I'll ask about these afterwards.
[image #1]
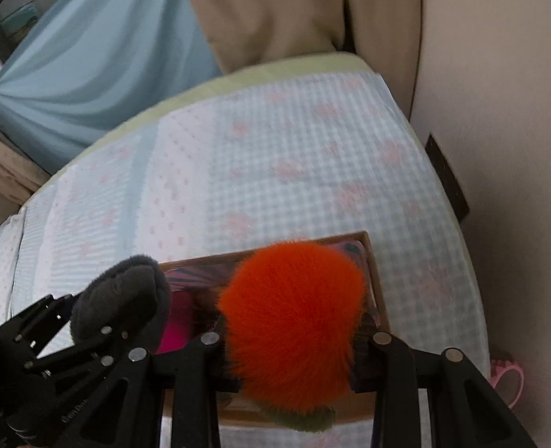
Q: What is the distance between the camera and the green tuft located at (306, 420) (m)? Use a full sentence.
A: The camera is separated from the green tuft located at (306, 420) by 0.070m.
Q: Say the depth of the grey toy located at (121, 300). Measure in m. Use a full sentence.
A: The grey toy located at (121, 300) is at a depth of 0.120m.
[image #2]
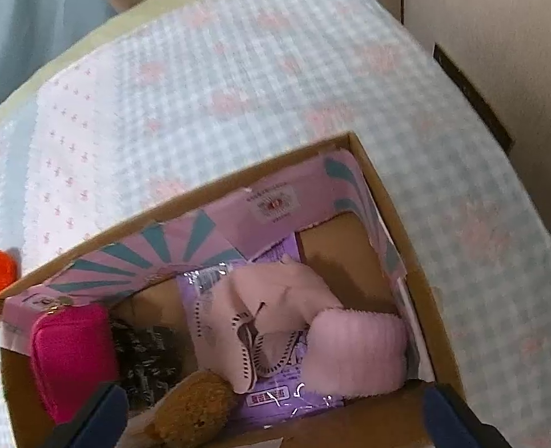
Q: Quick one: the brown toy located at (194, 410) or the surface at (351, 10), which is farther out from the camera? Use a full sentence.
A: Of the surface at (351, 10) and the brown toy located at (194, 410), the more distant from the viewpoint is the surface at (351, 10).
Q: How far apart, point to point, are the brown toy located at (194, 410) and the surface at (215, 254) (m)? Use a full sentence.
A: From the brown toy located at (194, 410) to the surface at (215, 254) it is 0.114m.
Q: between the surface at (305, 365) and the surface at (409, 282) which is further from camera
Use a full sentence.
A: Of the surface at (305, 365) and the surface at (409, 282), the one farther from the camera is the surface at (305, 365).
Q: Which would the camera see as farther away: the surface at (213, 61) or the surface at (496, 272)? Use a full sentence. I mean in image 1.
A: Measured from the camera, the farther of the surface at (213, 61) and the surface at (496, 272) is the surface at (213, 61).
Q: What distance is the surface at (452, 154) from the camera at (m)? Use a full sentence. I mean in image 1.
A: Seen from the camera, the surface at (452, 154) lies at a depth of 0.447m.
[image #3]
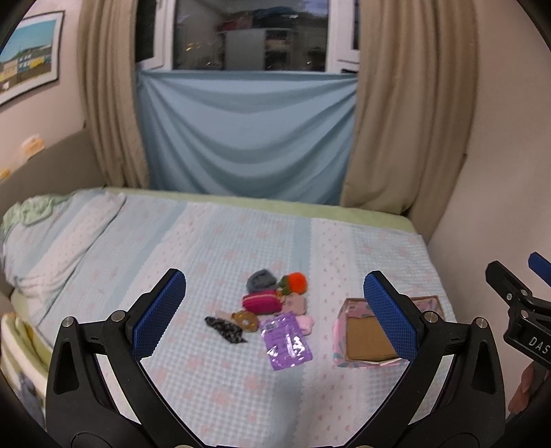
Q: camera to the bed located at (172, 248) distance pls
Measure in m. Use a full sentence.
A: From the viewpoint of this photo, the bed located at (172, 248) is 0.800m away.
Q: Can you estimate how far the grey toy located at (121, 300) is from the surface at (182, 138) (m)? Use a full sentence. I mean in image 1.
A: The grey toy located at (121, 300) lies at a distance from the surface at (182, 138) of about 0.448m.
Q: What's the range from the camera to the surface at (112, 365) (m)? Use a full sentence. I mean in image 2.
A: The camera is separated from the surface at (112, 365) by 0.231m.
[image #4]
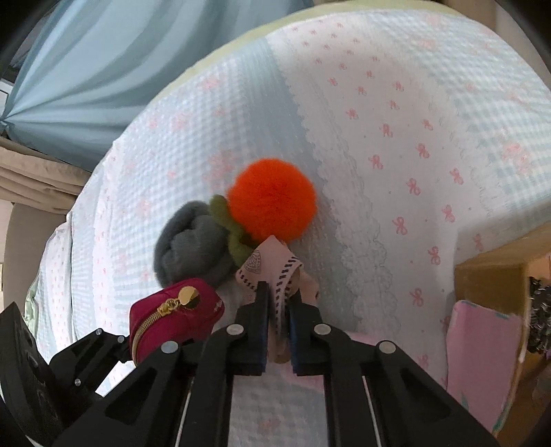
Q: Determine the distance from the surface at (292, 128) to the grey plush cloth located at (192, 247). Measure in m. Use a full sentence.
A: Going straight from the surface at (292, 128) to the grey plush cloth located at (192, 247) covers 0.154m.
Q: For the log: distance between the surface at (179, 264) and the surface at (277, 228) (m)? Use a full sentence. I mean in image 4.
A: The straight-line distance between the surface at (179, 264) and the surface at (277, 228) is 0.087m.
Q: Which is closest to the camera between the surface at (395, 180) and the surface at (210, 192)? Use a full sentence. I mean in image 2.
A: For the surface at (395, 180) versus the surface at (210, 192), closer to the camera is the surface at (210, 192).
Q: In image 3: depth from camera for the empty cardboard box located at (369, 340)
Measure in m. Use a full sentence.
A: The empty cardboard box located at (369, 340) sits 0.479m from the camera.
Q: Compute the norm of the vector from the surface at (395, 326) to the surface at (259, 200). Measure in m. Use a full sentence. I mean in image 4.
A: distance from the surface at (395, 326) to the surface at (259, 200) is roughly 0.143m
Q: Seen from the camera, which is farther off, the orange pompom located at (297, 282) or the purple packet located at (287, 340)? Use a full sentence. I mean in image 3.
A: Ranking the orange pompom located at (297, 282) and the purple packet located at (287, 340) by depth, the farther comes out as the orange pompom.
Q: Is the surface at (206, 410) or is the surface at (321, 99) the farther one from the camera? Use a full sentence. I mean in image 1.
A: Of the surface at (206, 410) and the surface at (321, 99), the one with the larger depth is the surface at (321, 99).
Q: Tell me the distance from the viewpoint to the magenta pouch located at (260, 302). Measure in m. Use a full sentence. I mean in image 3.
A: The magenta pouch located at (260, 302) appears at a camera distance of 0.552m.
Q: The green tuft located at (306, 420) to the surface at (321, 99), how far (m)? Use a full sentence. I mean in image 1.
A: The straight-line distance between the green tuft located at (306, 420) and the surface at (321, 99) is 0.483m.
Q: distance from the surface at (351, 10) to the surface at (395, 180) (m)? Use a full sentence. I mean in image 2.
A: The distance separating the surface at (351, 10) and the surface at (395, 180) is roughly 0.249m.
